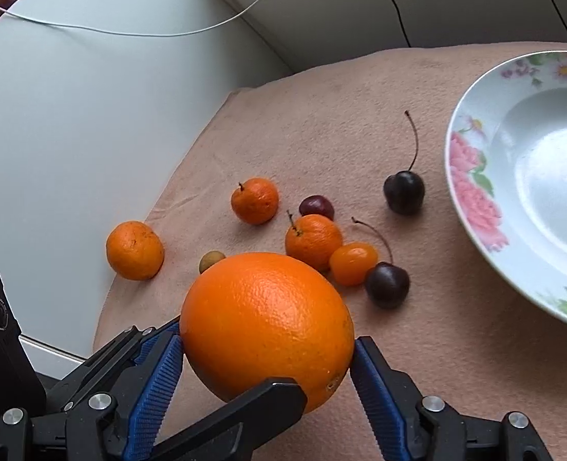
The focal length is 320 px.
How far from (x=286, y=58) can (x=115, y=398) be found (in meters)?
0.61

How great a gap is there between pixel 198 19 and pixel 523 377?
1.922 feet

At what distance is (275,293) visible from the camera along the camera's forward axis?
0.10 m

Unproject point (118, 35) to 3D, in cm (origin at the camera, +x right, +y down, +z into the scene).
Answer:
(-23.0, -29.2, 35.0)

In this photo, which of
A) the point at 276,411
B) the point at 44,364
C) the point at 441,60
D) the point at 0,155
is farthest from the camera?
the point at 44,364

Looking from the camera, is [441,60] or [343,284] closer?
[343,284]

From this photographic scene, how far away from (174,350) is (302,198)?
7.05 inches

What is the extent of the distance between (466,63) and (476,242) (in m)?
0.19

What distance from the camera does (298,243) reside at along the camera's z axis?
0.19 meters

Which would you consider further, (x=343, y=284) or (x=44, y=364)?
(x=44, y=364)

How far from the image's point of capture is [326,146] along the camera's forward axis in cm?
26.7

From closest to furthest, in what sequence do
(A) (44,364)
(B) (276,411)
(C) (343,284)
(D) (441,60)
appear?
(B) (276,411) < (C) (343,284) < (D) (441,60) < (A) (44,364)

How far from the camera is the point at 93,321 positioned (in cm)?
37.8

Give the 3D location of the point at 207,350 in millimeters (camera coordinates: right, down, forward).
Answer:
(-24, 39, 95)

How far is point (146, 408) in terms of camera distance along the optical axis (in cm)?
6.9

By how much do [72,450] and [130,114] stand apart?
43.5cm

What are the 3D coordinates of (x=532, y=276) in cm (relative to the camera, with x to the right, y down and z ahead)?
(10.3, 1.6, 10.0)

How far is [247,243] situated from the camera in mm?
270

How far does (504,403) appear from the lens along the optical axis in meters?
0.10

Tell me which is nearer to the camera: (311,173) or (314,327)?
(314,327)

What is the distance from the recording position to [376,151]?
0.23 metres

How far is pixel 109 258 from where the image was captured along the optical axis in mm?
324

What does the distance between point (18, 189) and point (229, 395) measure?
1.263 ft
